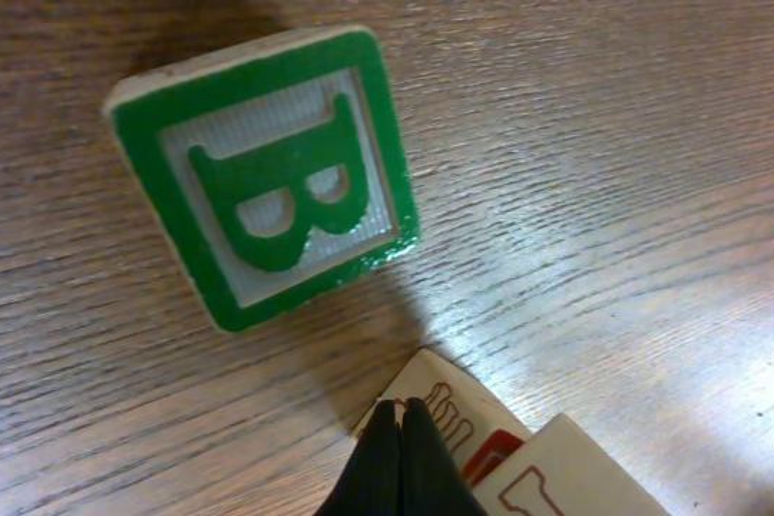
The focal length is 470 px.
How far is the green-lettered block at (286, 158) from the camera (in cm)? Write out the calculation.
Actual size ≈ 2.9 cm
Edges: (158, 215), (393, 112)
Size in pixels = sqrt((393 - 158)^2 + (215 - 112)^2) = 257 px
Depth = focal length * actual size / size in pixels = 470 * 2.9 / 257 = 5.3 cm
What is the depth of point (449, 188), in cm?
10.1
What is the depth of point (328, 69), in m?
0.051
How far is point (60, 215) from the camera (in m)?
0.071
